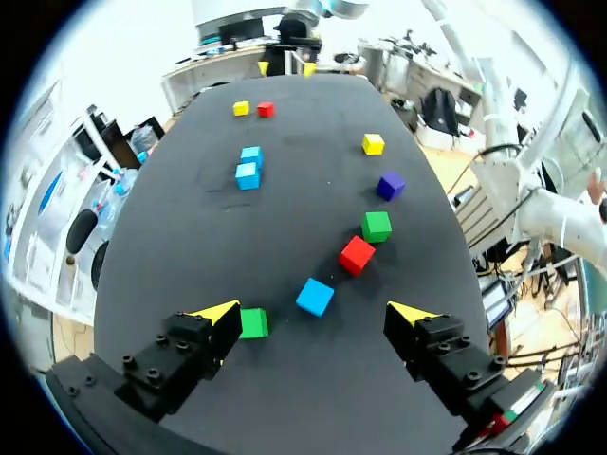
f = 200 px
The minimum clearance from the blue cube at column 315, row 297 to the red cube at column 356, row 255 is 3.7cm.
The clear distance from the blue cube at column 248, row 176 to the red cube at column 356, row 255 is 16.8cm.
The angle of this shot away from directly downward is 31 deg.
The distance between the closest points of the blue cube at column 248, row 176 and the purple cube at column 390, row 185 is 18.3cm.
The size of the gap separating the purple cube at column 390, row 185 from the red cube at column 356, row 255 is 9.9cm.
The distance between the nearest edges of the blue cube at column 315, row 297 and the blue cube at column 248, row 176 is 17.2cm.
